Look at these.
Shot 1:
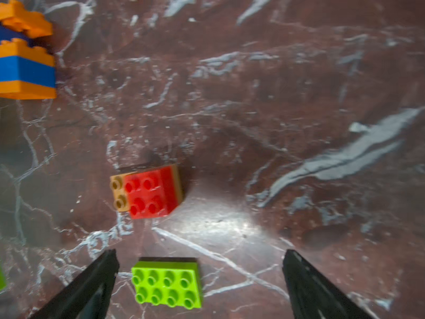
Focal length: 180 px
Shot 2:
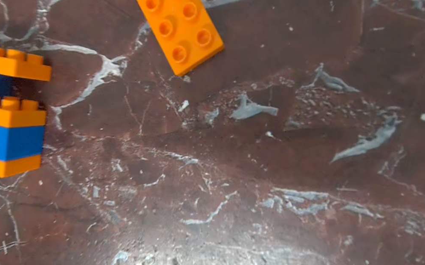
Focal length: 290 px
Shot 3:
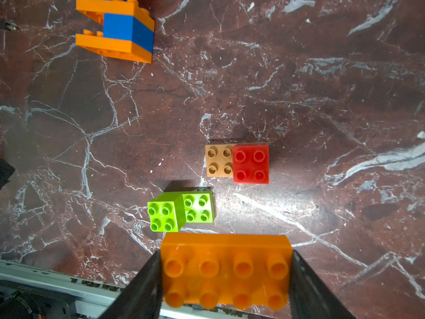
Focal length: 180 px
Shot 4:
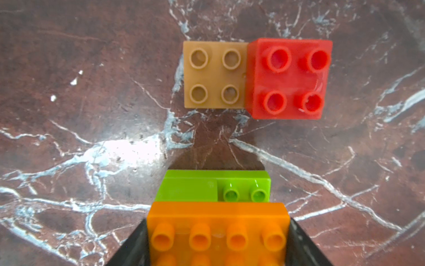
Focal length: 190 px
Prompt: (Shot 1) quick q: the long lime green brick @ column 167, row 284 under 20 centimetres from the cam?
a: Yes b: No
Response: a

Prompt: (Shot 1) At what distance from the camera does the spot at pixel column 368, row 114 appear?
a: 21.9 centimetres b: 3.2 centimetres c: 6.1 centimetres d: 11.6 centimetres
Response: d

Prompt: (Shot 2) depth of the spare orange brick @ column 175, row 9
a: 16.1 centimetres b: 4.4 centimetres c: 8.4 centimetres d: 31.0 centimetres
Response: a

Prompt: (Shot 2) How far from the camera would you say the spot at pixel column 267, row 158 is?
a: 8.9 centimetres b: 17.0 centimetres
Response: b

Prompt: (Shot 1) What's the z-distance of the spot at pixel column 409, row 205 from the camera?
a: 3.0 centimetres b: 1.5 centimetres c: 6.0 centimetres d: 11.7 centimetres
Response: d

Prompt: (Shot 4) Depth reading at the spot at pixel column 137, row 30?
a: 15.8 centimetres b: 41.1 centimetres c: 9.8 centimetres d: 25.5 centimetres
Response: c

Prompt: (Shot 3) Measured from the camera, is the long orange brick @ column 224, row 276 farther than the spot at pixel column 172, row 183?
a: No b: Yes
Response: a

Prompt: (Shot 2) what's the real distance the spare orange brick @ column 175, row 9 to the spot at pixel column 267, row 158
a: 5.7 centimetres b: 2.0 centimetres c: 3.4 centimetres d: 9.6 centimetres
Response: d

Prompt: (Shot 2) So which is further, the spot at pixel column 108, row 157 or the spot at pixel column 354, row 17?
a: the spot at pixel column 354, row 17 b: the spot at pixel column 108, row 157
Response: b

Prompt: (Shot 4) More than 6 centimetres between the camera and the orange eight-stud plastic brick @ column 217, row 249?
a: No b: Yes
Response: b

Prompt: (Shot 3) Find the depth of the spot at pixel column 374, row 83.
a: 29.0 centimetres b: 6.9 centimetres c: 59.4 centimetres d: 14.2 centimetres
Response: d

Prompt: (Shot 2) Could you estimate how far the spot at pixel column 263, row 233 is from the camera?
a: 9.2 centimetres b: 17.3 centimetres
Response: b

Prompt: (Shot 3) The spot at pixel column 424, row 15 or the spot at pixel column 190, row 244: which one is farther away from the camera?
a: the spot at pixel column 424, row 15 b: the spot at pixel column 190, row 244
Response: a

